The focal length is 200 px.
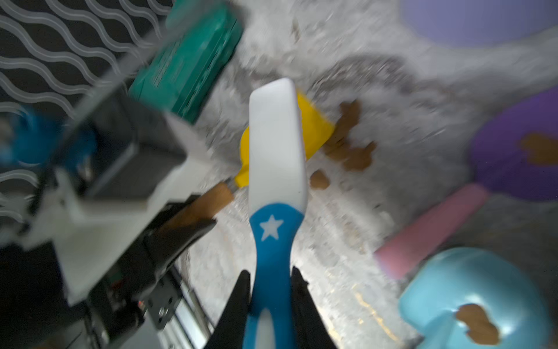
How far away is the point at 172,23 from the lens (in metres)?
0.399

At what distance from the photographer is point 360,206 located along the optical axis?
0.709 ft

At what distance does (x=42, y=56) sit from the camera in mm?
356

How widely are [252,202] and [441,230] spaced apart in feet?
0.557

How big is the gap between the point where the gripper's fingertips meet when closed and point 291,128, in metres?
0.076

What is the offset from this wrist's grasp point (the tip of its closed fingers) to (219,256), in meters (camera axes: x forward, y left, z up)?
(0.198, 0.076, -0.070)

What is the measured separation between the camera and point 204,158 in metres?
0.096

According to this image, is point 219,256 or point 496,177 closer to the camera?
point 496,177

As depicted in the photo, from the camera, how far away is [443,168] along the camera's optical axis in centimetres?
19.0

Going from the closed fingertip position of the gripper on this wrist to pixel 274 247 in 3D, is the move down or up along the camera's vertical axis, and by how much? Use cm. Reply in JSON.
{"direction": "up", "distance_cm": 1.9}

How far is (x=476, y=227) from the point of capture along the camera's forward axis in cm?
17.3

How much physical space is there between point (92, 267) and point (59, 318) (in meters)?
0.041

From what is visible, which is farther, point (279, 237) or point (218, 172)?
point (218, 172)

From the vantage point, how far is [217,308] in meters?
0.277

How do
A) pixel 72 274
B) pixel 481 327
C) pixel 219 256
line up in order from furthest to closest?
pixel 219 256
pixel 481 327
pixel 72 274

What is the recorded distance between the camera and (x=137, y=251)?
0.385 feet

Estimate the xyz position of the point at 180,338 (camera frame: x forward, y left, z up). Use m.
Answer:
(0.293, 0.135, -0.235)

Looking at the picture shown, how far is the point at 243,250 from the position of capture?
10.83 inches

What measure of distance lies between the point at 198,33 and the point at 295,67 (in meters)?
0.191

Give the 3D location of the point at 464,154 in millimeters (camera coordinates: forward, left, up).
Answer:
(184, -184, 14)

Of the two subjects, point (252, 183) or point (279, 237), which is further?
point (252, 183)

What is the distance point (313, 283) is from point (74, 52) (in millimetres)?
573

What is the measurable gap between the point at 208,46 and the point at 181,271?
35.6 centimetres

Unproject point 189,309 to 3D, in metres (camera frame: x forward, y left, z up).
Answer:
(0.297, 0.123, -0.197)

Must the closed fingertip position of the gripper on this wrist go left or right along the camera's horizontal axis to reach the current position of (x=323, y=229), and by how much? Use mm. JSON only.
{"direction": "right", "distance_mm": 62}

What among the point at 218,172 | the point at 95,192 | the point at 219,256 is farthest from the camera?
the point at 218,172

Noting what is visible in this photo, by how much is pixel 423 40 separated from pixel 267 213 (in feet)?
0.865
